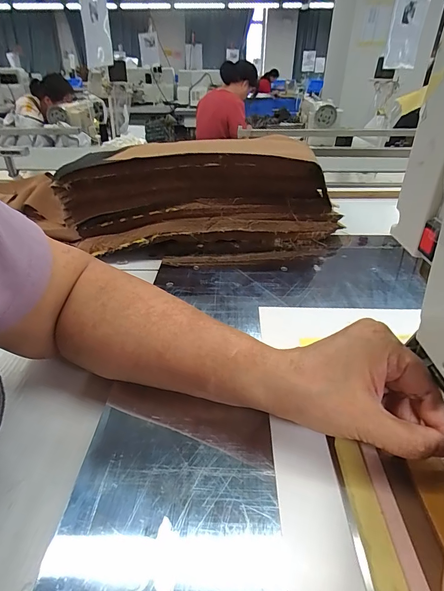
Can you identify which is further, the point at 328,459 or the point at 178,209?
the point at 178,209

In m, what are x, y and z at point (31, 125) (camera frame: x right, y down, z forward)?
(-0.796, -0.716, 1.437)

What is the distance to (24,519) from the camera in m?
0.23

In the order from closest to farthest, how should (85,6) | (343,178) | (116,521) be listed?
1. (116,521)
2. (343,178)
3. (85,6)

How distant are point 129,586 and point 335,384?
0.16 meters

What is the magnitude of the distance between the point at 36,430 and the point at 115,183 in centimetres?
36.5

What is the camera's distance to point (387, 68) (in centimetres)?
155.0

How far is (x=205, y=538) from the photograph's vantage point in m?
0.20

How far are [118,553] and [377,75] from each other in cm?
212.3

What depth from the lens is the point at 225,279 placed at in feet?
1.46

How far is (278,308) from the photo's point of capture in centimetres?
39.2

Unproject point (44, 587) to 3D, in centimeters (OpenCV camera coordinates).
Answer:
(-9.2, 15.1, 18.0)

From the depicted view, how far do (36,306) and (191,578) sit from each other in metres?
0.22

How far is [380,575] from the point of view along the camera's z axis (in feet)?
0.60

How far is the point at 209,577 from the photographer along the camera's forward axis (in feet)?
0.60

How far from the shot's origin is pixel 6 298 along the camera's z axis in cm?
25.7

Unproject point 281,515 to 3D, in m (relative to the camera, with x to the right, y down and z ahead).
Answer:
(0.036, 0.133, 0.211)

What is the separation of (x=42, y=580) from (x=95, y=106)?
7.495 feet

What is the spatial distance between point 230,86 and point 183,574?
2.31m

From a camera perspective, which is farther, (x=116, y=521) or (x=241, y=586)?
(x=116, y=521)

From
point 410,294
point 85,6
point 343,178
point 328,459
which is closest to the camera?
point 328,459

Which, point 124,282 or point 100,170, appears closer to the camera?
point 124,282

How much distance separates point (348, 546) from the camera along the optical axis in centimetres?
19.7
